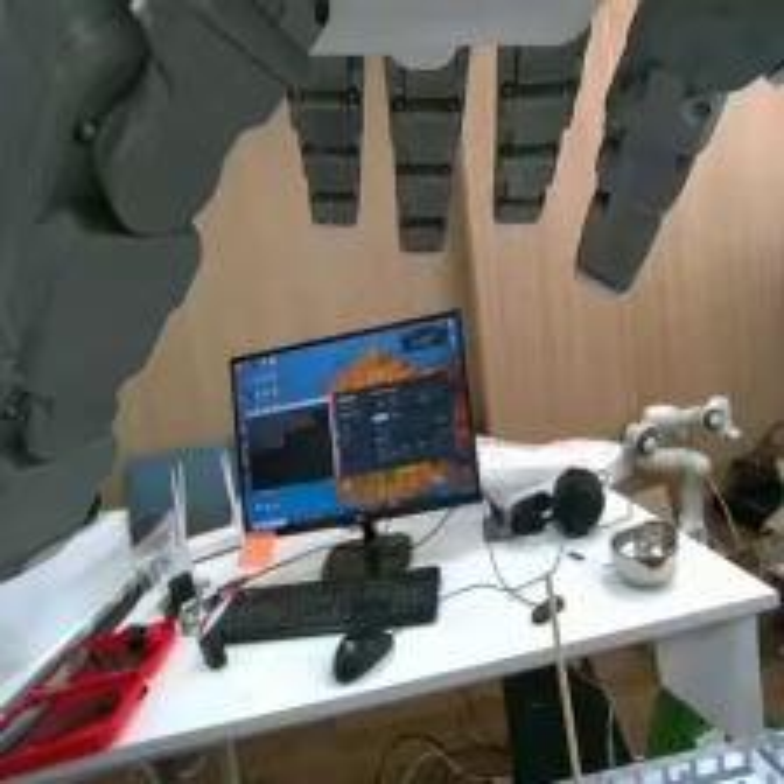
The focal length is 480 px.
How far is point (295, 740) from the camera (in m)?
1.866
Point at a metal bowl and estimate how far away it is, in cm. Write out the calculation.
Pixel: (645, 558)
Opposite edges: (614, 554), (677, 554)
Span in pixels = 677 - 614 = 63 px
Actual span ~ 10.4 cm
Distance = focal length * actual span / span in pixels = 480 * 10.4 / 63 = 79.2 cm
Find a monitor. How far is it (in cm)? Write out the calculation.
Pixel: (358, 428)
Opposite edges: (240, 443), (469, 410)
Span in pixels = sqrt((469 - 240)**2 + (443 - 410)**2) = 231 px
Actual span ~ 53.2 cm
Distance = focal length * actual span / span in pixels = 480 * 53.2 / 231 = 110.5 cm
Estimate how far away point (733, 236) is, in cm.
277.8
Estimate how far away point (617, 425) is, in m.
2.712
